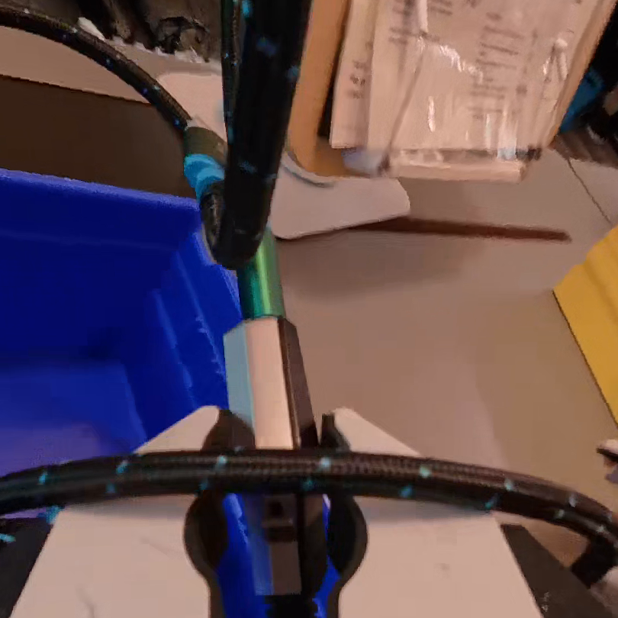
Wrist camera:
Query: How far away from the viewer does the point at (x=243, y=70) sit, in cm? Leave out the unit.
Result: 9.6
Query: Which is farther from the spot the photo was taken from, the point at (x=472, y=542) or the point at (x=477, y=85)?
Result: point at (x=477, y=85)
Query: How far is the point at (x=603, y=53) from where the picture was taken, in cm? Leave out the unit.
Result: 363.8
Query: closer one? the point at (x=80, y=562) / the point at (x=614, y=151)
Result: point at (x=80, y=562)
Query: If I drew a straight line from the point at (x=243, y=70) to the point at (x=527, y=321), how long would it be, in cm? Leave out the unit.
Result: 61.0
